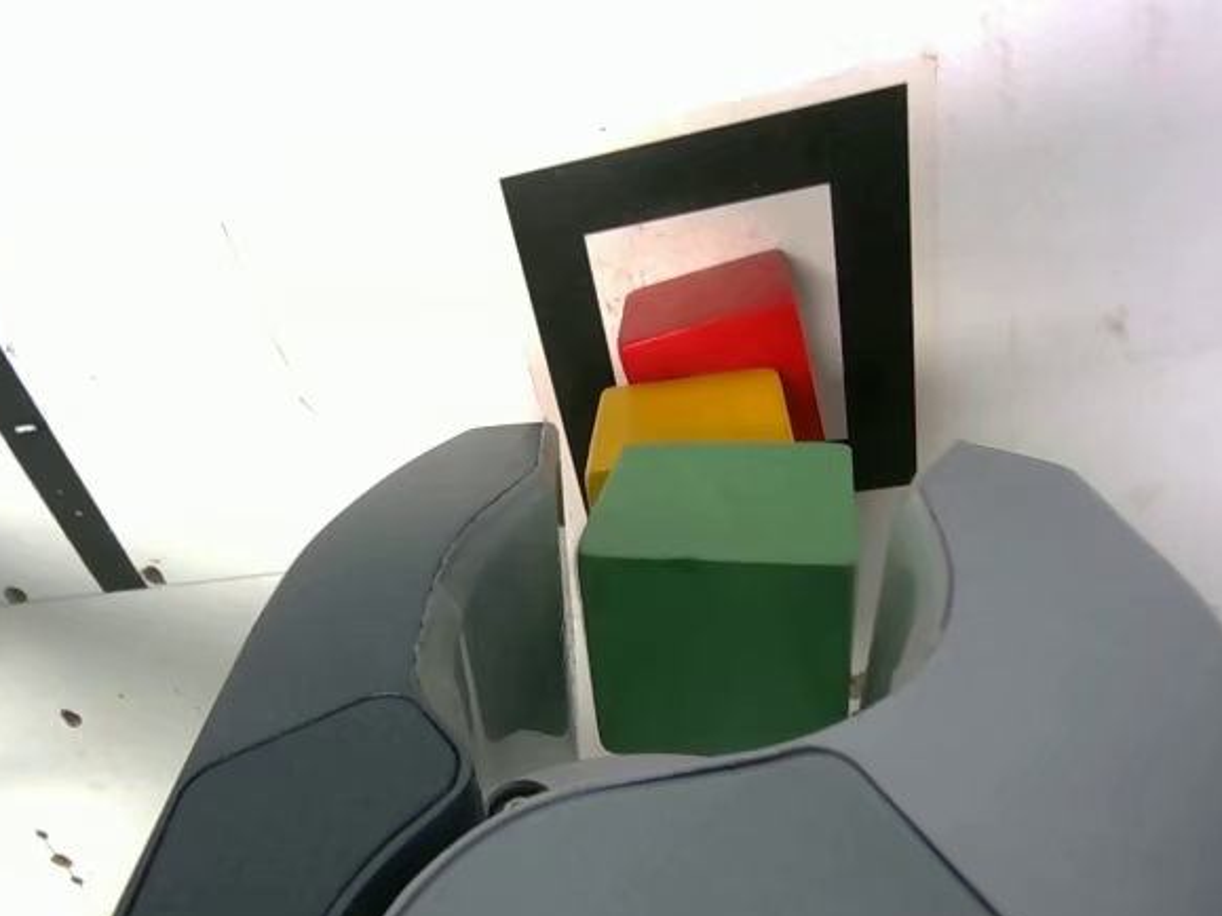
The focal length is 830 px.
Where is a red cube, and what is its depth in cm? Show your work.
Position in the image: (727, 317)
Edges: (628, 381), (803, 343)
Size in pixels = √((803 - 628)² + (381 - 343)²) = 179 px
Real size ≈ 3.9 cm
Depth = focal length · real size / size in pixels = 830 · 3.9 / 179 = 18.1 cm
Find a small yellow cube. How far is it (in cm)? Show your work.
Position in the image: (716, 406)
Edges: (589, 449), (782, 388)
Size in pixels = √((782 - 589)² + (449 - 388)²) = 202 px
Real size ≈ 4.3 cm
Depth = focal length · real size / size in pixels = 830 · 4.3 / 202 = 17.7 cm
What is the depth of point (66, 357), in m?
0.26
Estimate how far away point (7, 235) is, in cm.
23.7
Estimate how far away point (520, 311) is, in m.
0.23
